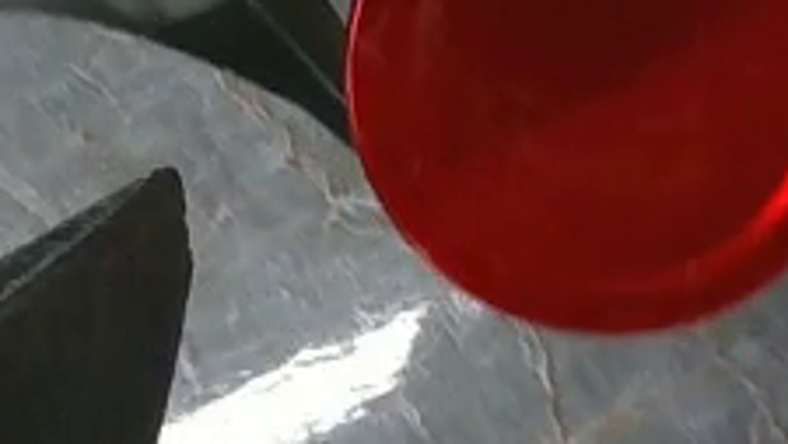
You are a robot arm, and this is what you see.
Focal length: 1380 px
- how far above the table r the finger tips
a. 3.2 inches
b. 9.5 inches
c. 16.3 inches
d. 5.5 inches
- d.
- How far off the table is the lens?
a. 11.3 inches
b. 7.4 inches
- a.
